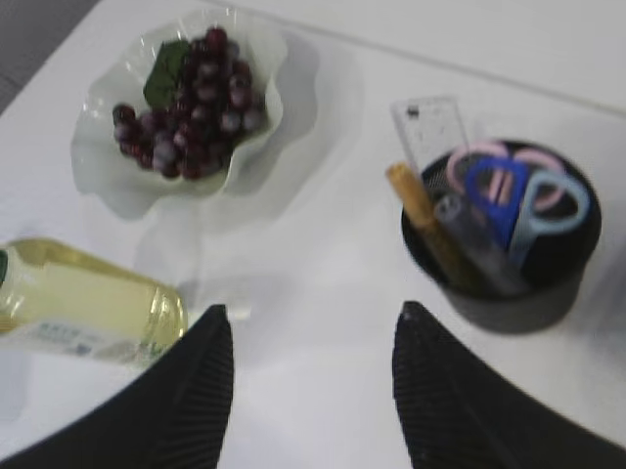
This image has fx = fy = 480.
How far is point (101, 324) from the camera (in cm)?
30.4
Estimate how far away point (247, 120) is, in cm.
39.5
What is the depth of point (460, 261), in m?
0.233
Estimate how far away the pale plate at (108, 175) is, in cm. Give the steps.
Real size ~ 20.3 cm
Edges: (100, 197), (267, 23)
Size in pixels = sqrt((267 - 100)**2 + (197 - 23)**2) = 241 px
Depth = focal length * real size / size in pixels = 480 * 20.3 / 241 = 40.4 cm
